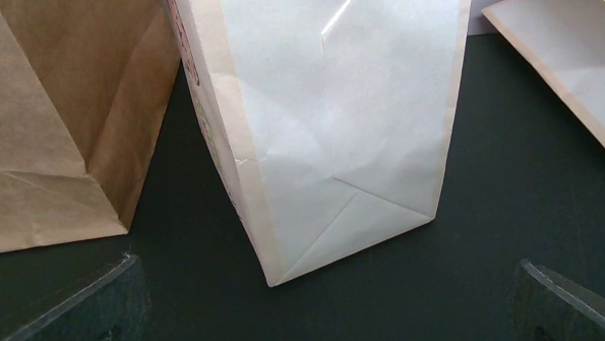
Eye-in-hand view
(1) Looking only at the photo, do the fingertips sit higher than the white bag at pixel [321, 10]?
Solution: No.
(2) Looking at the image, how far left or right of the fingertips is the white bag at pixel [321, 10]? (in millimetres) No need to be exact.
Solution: Left by 3 mm.
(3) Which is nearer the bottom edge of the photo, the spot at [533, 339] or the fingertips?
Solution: The spot at [533, 339].
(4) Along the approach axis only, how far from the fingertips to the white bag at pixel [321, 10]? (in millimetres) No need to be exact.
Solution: 76 mm.
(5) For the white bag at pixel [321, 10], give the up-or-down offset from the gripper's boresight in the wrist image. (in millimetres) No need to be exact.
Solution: Up by 54 mm.
